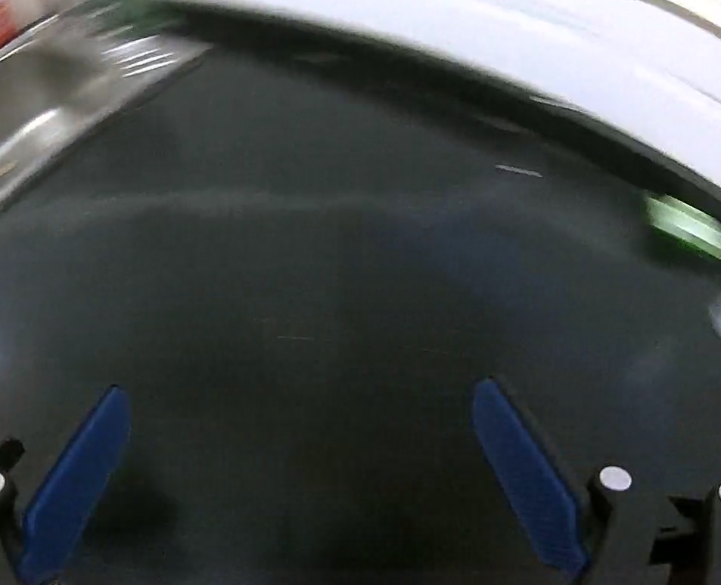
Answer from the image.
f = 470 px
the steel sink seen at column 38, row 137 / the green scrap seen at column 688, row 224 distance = 96.7 cm
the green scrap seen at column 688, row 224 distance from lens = 31.3 cm
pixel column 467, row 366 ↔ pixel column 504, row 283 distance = 7.0 cm
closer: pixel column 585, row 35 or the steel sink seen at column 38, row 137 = pixel column 585, row 35
